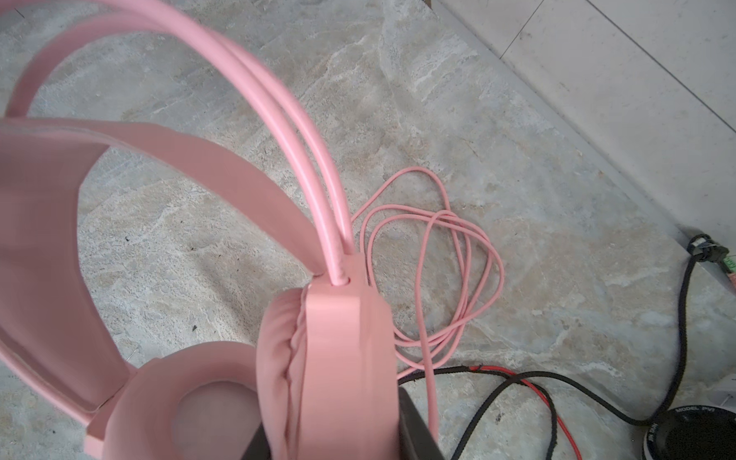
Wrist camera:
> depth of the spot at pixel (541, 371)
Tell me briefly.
The camera is 27.3 cm from the spot at pixel (541, 371).
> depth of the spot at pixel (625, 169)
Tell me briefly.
The camera is 35.8 cm from the spot at pixel (625, 169).
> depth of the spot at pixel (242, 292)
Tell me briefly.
The camera is 24.2 cm from the spot at pixel (242, 292).
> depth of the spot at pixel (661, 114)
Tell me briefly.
The camera is 31.9 cm from the spot at pixel (661, 114).
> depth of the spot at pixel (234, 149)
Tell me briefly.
The camera is 27.2 cm from the spot at pixel (234, 149).
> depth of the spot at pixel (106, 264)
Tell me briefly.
The camera is 22.6 cm from the spot at pixel (106, 264).
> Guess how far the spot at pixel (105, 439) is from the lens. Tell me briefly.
Its depth is about 10.7 cm.
